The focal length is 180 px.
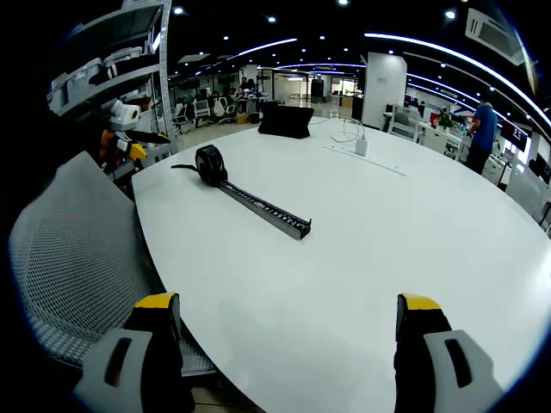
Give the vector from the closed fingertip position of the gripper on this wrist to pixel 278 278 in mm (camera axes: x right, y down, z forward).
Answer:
(-9, 19, 87)

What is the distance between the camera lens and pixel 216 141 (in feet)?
2.280

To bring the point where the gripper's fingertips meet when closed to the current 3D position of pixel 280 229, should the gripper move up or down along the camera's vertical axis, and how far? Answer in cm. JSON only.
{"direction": "up", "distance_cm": 3.5}

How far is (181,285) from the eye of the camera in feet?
0.648

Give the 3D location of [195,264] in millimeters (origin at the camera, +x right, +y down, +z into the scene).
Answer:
(-119, 73, 225)

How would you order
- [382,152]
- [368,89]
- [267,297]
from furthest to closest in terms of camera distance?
[368,89] > [382,152] > [267,297]

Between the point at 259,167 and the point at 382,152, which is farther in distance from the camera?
the point at 382,152

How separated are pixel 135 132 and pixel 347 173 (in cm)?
57.1

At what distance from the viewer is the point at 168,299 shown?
86 mm

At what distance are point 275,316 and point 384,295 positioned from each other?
13.3 cm

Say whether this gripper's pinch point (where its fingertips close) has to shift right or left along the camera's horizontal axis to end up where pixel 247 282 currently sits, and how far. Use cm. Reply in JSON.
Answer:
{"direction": "left", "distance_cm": 4.6}

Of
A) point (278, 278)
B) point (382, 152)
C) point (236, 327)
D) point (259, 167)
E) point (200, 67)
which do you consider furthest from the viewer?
point (200, 67)

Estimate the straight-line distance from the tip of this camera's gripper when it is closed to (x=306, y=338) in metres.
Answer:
0.075

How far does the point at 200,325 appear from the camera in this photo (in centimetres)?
15.8

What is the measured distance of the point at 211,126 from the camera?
14.504 ft

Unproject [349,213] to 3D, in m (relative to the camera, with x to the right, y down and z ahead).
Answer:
(0.120, 0.004, 0.309)

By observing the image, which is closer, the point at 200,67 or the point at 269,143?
the point at 269,143

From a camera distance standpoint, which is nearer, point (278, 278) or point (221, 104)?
point (278, 278)

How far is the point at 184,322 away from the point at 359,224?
0.292 m

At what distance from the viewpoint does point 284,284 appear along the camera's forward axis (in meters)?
0.206

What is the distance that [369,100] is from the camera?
13.323ft

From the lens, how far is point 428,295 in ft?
0.555

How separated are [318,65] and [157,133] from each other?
6790 millimetres

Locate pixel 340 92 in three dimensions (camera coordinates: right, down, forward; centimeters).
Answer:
(191.2, -393.1, 488.3)

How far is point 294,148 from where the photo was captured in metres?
0.580

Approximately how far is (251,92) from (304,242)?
601.4 centimetres

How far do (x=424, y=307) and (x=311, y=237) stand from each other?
0.200 metres
